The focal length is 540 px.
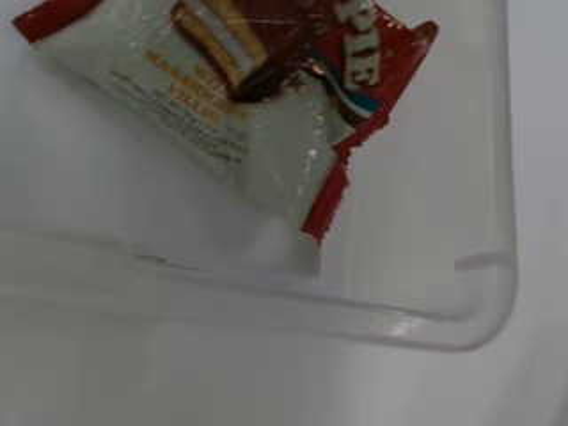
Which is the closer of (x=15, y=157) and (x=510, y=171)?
(x=15, y=157)

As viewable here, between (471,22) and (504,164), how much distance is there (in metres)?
0.131

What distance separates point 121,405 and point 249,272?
0.101 metres

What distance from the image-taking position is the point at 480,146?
0.429m

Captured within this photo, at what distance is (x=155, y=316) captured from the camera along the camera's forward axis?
0.303 m

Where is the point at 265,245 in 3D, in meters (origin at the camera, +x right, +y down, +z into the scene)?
(-0.013, 0.021, 0.337)

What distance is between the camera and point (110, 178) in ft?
1.025

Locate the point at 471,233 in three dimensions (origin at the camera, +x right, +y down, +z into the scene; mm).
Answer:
(137, 15, 401)

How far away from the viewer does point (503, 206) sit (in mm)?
419

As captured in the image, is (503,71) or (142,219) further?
(503,71)

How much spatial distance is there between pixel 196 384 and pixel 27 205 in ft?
0.441

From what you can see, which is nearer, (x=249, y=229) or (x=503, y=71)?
(x=249, y=229)

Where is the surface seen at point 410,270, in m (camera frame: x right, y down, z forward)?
(0.086, 0.040, 0.372)

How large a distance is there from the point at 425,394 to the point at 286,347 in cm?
9.9

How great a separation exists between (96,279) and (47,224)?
0.040m

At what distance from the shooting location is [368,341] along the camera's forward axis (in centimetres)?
34.6

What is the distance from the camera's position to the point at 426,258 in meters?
0.380

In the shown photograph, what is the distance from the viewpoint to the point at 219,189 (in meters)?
0.336

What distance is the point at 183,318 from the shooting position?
309mm

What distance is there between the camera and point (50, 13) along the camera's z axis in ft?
0.982

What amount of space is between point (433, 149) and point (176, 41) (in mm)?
210
